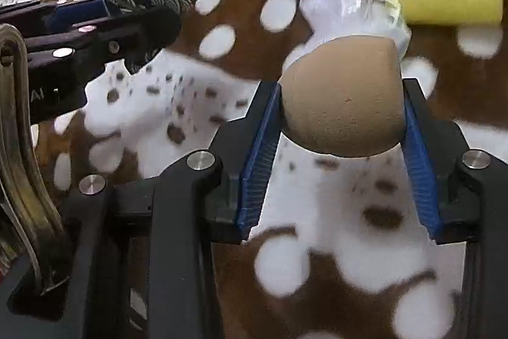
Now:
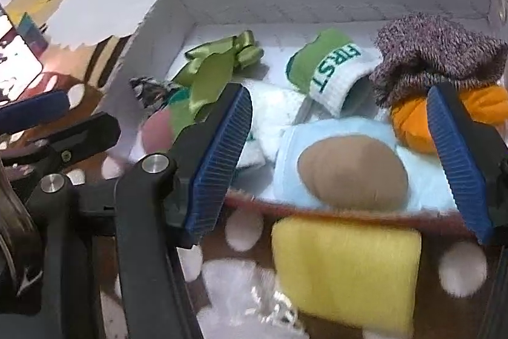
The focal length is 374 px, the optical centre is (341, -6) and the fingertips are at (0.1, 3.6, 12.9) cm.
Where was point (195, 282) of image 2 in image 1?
[289, 28]
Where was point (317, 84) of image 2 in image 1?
out of view
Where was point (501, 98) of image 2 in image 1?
out of view
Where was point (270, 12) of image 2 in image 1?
out of view
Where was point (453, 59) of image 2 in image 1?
out of view
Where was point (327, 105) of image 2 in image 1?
out of view
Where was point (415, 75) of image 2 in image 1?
out of view
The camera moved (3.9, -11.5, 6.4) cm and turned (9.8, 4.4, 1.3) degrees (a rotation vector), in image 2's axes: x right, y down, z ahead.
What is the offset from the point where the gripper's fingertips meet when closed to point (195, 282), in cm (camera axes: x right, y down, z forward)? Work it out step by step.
Match in image 1: (289, 28)
Lens distortion: too large to triangulate
Estimated depth ≈ 16.3 cm
Right of the camera ≈ -8.8 cm
Down from the camera ≈ 17.5 cm
Offset = (right, down, depth) - fingertips = (-8.8, 17.5, 16.3) - (0.1, 3.6, 12.9) = (-8.9, 13.9, 3.4) cm
Between the fingers? no
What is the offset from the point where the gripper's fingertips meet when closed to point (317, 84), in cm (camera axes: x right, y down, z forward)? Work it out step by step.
Match in image 1: out of view, so can't triangulate
Estimated depth ≈ 22.4 cm
Right of the camera = (x - centre x) × depth / focal length = (317 - 341) × 22.4 / 374 = -1.4 cm
Down from the camera = (y - centre y) × depth / focal length = (84 - (-6)) × 22.4 / 374 = 5.4 cm
Offset = (right, down, depth) - fingertips = (-1.4, 5.4, 22.4) - (0.1, 3.6, 12.9) = (-1.5, 1.8, 9.5) cm
Between the fingers? no
